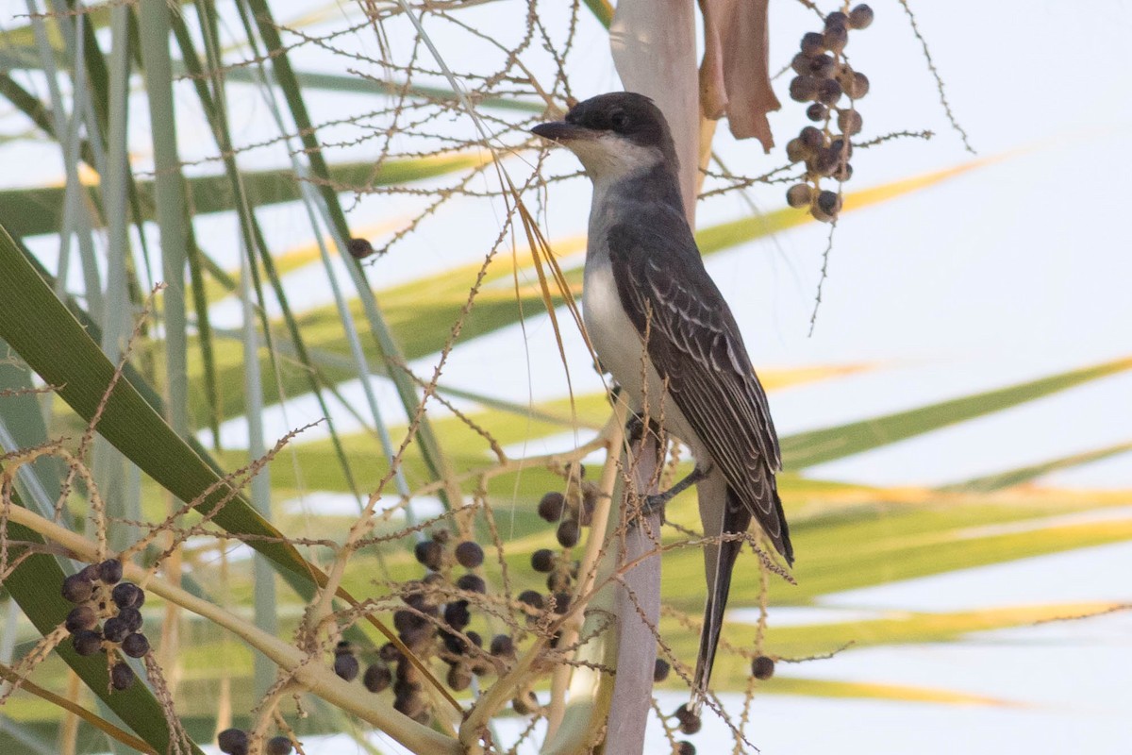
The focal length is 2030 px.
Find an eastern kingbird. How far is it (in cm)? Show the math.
Pixel: (677, 336)
Opposite edges: (600, 96), (700, 698)
Span in pixels = sqrt((700 - 600)**2 + (698 - 96)**2) = 610 px
Real span ~ 19.9 cm
Depth = focal length * real span / span in pixels = 2030 * 19.9 / 610 = 66.2 cm
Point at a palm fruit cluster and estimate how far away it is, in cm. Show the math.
Pixel: (431, 629)
Opposite edges: (392, 704), (479, 545)
Span in pixels = sqrt((479 - 392)**2 + (704 - 545)**2) = 181 px
Real span ~ 4.9 cm
Depth = focal length * real span / span in pixels = 2030 * 4.9 / 181 = 55.0 cm
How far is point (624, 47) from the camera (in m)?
0.547
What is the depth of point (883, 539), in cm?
79.8
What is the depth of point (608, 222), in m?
0.686
